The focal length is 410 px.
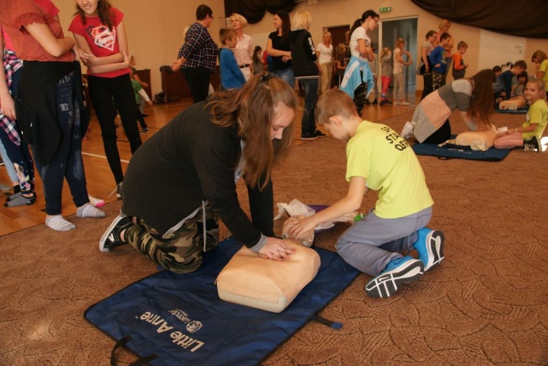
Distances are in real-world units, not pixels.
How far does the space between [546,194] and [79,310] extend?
8.85ft

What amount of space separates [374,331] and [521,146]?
310 cm

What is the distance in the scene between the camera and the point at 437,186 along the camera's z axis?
285cm

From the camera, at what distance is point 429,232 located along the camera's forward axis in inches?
67.6

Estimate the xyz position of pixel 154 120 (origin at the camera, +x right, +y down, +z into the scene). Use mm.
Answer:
(-2054, -1079, 7051)

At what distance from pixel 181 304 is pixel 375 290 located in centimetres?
75

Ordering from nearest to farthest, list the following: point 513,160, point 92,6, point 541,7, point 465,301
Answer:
point 465,301 → point 92,6 → point 513,160 → point 541,7

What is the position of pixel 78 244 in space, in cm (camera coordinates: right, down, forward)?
(-105, 33, 220)

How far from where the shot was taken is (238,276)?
5.01 feet

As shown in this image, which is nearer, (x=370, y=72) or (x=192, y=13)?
(x=370, y=72)

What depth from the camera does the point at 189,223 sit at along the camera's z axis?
1.78 metres

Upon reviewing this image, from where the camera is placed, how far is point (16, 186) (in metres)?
3.09

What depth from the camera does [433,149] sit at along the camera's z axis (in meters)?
3.81

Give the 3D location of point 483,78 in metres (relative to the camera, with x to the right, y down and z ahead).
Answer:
(1.80, -0.90, 3.53)

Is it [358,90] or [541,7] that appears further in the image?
[541,7]

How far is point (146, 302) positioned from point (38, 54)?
147cm

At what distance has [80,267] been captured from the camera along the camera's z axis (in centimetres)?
196

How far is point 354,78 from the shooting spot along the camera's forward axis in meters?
4.39

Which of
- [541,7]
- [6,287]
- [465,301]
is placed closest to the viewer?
[465,301]

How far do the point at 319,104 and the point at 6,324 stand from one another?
4.94 feet

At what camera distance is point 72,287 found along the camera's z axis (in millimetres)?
1788

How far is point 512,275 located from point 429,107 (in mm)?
2534

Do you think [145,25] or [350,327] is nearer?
[350,327]
